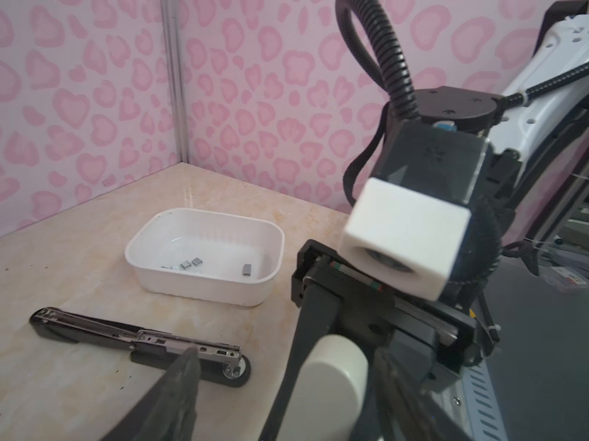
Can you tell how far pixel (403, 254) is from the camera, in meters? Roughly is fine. 0.07m.
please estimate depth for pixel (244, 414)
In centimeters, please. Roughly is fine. 28cm.
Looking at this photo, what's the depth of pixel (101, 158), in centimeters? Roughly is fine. 61cm.
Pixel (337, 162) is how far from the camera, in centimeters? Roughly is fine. 71cm.
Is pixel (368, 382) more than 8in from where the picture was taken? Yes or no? No.
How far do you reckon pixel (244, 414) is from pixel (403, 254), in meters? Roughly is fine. 0.30m.
